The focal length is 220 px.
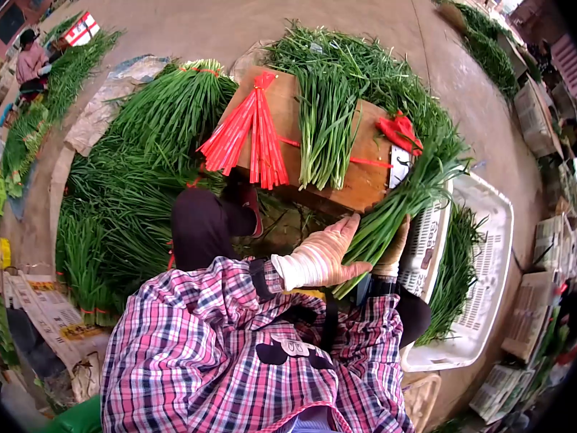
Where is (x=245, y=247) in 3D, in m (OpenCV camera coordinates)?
(-0.164, 0.120, 0.834)

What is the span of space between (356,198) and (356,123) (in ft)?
0.74

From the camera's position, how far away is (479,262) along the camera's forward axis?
0.70m

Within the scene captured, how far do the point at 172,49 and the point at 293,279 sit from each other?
1.51 metres

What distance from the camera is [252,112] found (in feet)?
1.91

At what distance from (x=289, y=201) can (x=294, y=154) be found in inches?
11.23

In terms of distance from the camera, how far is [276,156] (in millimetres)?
581

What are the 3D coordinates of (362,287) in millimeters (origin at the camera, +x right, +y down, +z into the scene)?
(139, 133, 385)

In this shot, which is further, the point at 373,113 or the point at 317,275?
the point at 373,113

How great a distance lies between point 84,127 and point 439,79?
2.07 m

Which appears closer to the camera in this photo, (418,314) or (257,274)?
(257,274)

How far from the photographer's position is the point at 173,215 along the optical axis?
1.343 feet

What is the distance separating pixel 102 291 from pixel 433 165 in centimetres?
112.8

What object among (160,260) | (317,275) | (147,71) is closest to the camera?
(317,275)

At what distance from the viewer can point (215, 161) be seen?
0.55 metres

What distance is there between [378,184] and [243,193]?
1.513ft

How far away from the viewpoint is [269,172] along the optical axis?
1.865 feet

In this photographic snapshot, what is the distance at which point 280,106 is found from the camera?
0.61 meters

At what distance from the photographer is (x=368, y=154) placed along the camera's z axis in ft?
1.98

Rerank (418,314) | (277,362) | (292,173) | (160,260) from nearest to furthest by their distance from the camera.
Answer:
1. (277,362)
2. (418,314)
3. (292,173)
4. (160,260)

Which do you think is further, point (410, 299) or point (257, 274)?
point (410, 299)

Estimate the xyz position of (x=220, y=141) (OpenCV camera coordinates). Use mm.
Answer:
(-185, -205, 560)

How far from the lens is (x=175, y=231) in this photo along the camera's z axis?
40.7 cm
